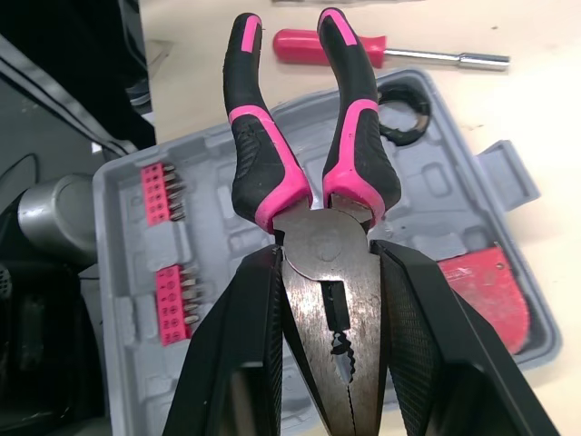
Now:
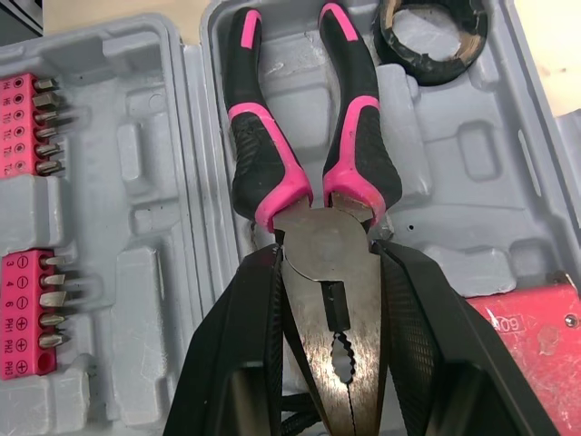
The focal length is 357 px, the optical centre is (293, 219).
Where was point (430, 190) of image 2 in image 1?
[411, 204]
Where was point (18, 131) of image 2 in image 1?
[157, 196]
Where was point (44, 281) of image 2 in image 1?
[182, 284]
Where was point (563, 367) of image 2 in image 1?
[499, 291]
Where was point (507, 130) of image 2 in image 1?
[450, 166]
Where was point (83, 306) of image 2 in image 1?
[203, 300]
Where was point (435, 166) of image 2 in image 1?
[412, 191]
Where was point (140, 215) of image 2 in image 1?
[234, 241]
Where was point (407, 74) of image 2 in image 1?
[388, 140]
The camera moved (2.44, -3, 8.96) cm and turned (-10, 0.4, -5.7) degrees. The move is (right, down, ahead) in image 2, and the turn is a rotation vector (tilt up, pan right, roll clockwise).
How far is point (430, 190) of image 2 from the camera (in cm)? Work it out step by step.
In image 1: (411, 204)
Lens distortion: small
With the camera's turn undone = (411, 204) rotated by (10, -0.4, 5.7) degrees = (415, 153)
Shift in y = 153 - 190 = -37 px
Pixels from centre = 153 - 219 = -66 px
Depth = (focal length · move down - pixels from centre · move ahead) / shift = (357 · (-3) - (-66) · 8.96) / (-37) = (-1071 - (-591.36)) / (-37) = -479.64 / (-37) = 13.0 cm
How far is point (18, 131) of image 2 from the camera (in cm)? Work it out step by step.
In image 1: (157, 196)
Lens distortion: small
With the camera's turn undone = (157, 196) rotated by (10, -0.4, 5.7) degrees = (156, 118)
Shift in x = 156 - 18 = 138 px
Pixels from centre = 156 - 293 = -137 px
Depth = (focal length · move right - pixels from centre · move ahead) / shift = (357 · 2.44 - (-137) · 8.96) / 138 = (871.08 - (-1227.52)) / 138 = 2098.6 / 138 = 15.2 cm
